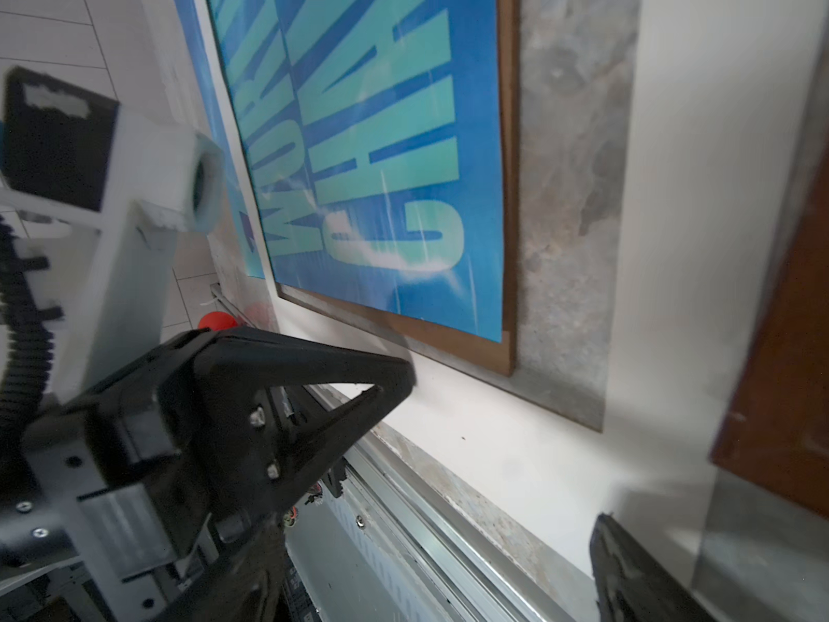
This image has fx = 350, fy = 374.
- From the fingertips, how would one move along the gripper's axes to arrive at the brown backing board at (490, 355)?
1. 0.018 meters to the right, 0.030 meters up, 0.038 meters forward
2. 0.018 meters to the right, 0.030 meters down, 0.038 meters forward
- 1
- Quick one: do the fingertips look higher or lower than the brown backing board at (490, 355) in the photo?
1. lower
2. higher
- 1
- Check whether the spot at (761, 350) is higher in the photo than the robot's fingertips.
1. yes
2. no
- 1
